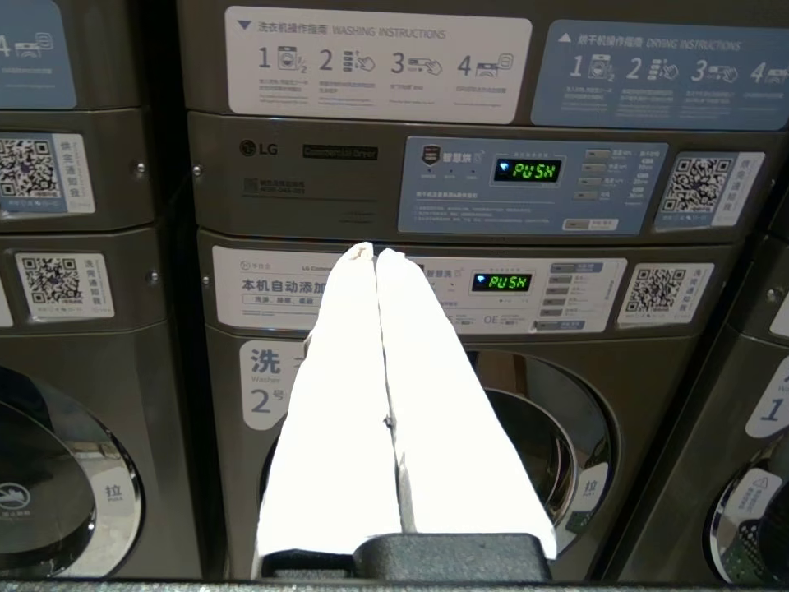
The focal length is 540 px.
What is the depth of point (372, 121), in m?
0.54
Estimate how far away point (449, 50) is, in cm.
50.6
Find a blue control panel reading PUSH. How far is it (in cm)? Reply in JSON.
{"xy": [483, 186], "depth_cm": 57.2}
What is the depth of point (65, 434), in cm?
74.8
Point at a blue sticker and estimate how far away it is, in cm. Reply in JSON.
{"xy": [633, 75], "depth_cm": 52.5}
